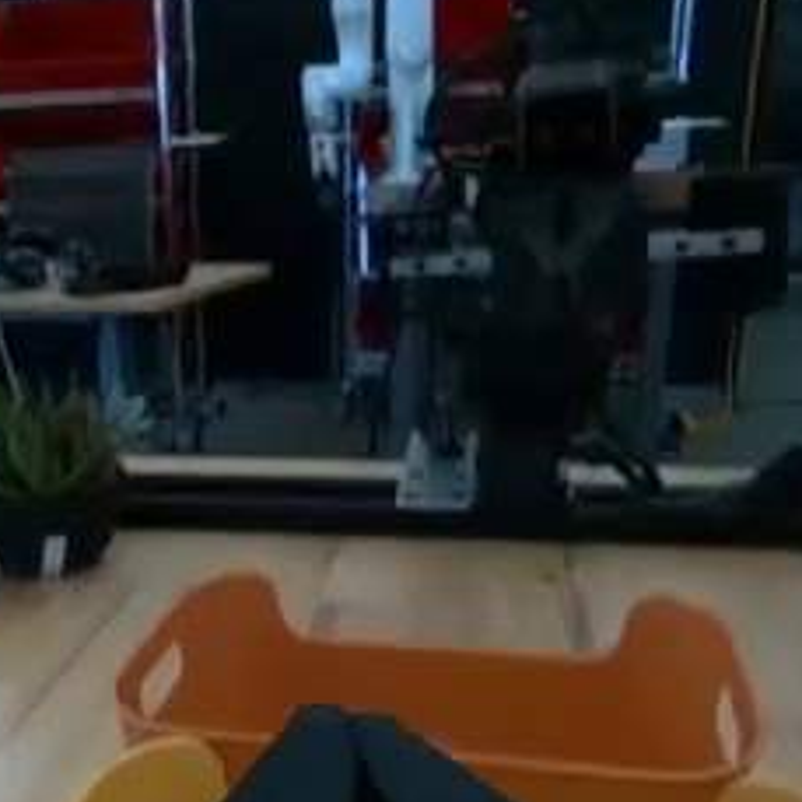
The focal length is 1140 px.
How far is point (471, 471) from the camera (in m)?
0.772
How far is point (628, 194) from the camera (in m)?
0.511
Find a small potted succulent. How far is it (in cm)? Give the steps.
Location: (29, 485)
Endpoints: (20, 577), (44, 389)
Span in pixels = √((44 − 20)² + (577 − 389)²) = 190 px
Actual span ≈ 11.6 cm
Distance from the camera = focal length × actual span / span in pixels = 1140 × 11.6 / 190 = 69.6 cm
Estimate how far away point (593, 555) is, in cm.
70.2
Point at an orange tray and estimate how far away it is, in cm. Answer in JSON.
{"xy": [604, 737], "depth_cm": 45.9}
